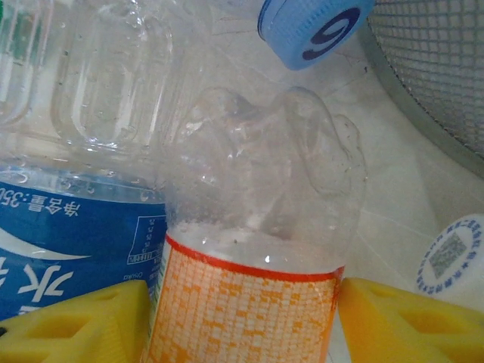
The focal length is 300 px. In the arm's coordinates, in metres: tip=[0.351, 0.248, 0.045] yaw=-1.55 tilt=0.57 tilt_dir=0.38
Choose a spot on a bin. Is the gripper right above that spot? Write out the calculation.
Bin: at (439, 68)
Going straight down, the gripper lands at: (243, 294)
Gap right in the picture ≈ 0.055 m
Gap up in the picture ≈ 0.064 m
Picture right, in the arm's axes = (cos(yaw), sin(yaw)) = (cos(-1.55), sin(-1.55)) = (0.021, -1.000)
Picture up, in the arm's axes = (-sin(yaw), cos(yaw)) = (1.000, 0.021)
Move = gap right × picture right + gap up × picture up = 0.055 × (0.021, -1.000) + 0.064 × (1.000, 0.021) = (0.065, -0.054) m
Goal = tip + move = (0.351, 0.248) + (0.065, -0.054) = (0.416, 0.194) m
Length of the move = √(0.065² + (-0.054)²) = 0.085 m
Lined up (within 0.02 m)? 0.085 ≥ 0.02, so no
